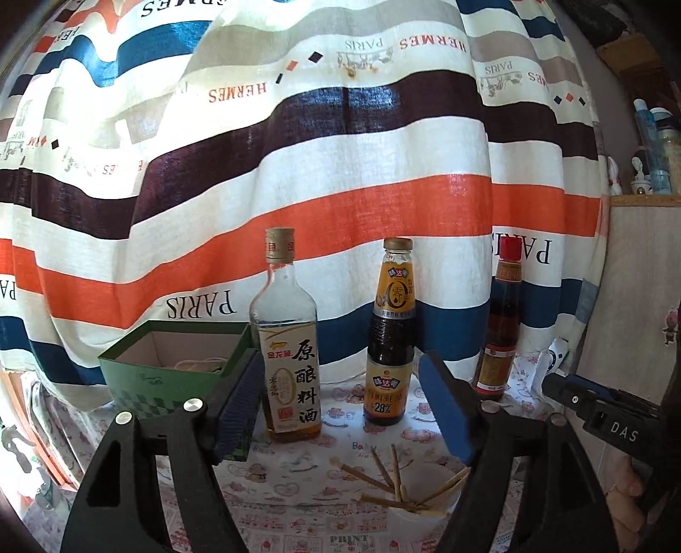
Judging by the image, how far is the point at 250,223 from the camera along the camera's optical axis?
0.936 ft

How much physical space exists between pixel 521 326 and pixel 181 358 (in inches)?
20.61

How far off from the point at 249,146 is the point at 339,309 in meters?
0.232

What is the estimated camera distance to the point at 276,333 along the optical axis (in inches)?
9.83

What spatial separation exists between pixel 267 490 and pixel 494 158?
0.580 metres

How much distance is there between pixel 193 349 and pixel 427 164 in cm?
39.2

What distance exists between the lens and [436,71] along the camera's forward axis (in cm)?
20.1

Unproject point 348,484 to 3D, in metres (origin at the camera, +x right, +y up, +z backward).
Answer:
(0.013, -0.284, -0.291)

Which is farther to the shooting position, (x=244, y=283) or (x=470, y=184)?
(x=244, y=283)

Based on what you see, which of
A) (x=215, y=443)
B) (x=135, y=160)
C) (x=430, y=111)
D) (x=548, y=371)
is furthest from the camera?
(x=548, y=371)

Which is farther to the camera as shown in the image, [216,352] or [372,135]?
[216,352]

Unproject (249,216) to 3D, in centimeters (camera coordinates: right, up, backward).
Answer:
(-10.6, 8.0, -28.8)

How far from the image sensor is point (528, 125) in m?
0.244

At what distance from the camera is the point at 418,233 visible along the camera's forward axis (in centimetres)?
28.0

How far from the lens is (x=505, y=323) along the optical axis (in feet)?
1.059

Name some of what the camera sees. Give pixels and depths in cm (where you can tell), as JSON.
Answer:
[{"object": "striped curtain", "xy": [341, 170], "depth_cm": 26.7}, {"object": "dark sauce bottle", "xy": [392, 336], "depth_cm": 29.4}, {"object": "green open box", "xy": [170, 366]}, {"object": "white cup", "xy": [430, 489], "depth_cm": 25.7}, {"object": "red-capped bottle", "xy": [500, 323], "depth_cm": 32.6}, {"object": "clear cooking wine bottle", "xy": [290, 340]}]

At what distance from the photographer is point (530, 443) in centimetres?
5.5

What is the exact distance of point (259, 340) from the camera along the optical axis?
250mm
